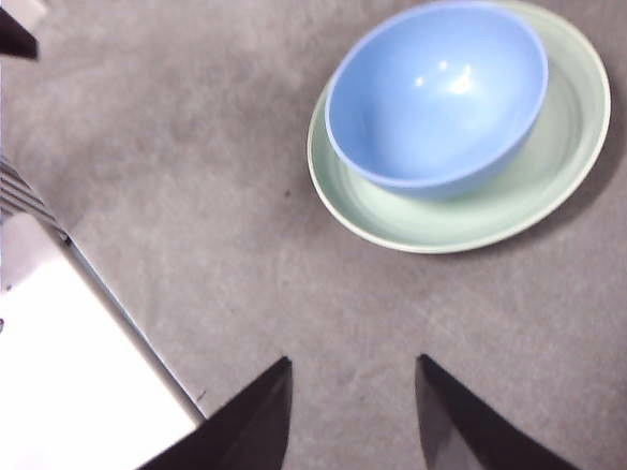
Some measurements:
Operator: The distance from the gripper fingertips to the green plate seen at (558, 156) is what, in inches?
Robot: The green plate seen at (558, 156) lies roughly 9.6 in from the fingertips.
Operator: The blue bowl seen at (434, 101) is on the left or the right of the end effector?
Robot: The blue bowl seen at (434, 101) lies to the gripper's right.
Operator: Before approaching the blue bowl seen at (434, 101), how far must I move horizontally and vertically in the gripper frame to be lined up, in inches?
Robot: The alignment correction needed for the blue bowl seen at (434, 101) in gripper coordinates is 2.3 in right and 2.0 in up.
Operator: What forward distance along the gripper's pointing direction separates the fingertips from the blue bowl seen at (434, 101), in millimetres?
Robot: The blue bowl seen at (434, 101) lies ahead of the gripper tips, along the gripper axis, by 260 mm.
